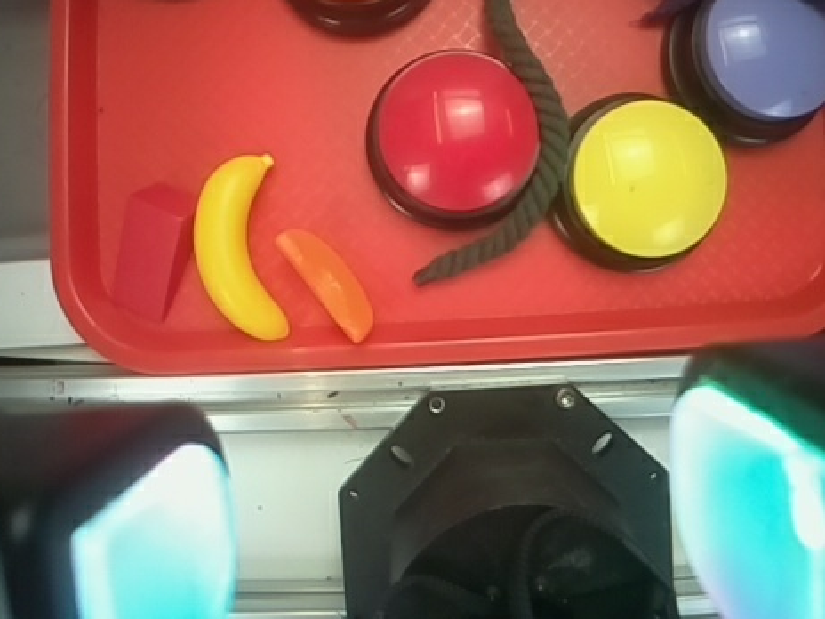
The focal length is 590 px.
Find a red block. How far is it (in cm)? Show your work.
Pixel: (153, 249)
Endpoints: (142, 315), (166, 184)
Span in pixels = sqrt((166 - 142)^2 + (315 - 184)^2) = 133 px
True span: about 6.5 cm
Distance = focal length * true span / span in pixels = 590 * 6.5 / 133 = 28.8 cm
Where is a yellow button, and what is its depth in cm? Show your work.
Pixel: (646, 176)
Endpoints: (569, 178), (726, 178)
Span in pixels = 726 - 569 = 157 px
True span: about 7.4 cm
Distance = focal length * true span / span in pixels = 590 * 7.4 / 157 = 27.8 cm
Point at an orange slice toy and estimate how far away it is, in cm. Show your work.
Pixel: (324, 283)
Endpoints: (291, 229), (370, 332)
Span in pixels = sqrt((370 - 291)^2 + (332 - 229)^2) = 130 px
True span: about 6.0 cm
Distance = focal length * true span / span in pixels = 590 * 6.0 / 130 = 27.2 cm
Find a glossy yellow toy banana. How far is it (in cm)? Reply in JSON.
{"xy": [237, 242], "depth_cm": 26.9}
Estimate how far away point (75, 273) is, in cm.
27.3
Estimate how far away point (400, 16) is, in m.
0.288
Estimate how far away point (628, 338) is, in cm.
28.2
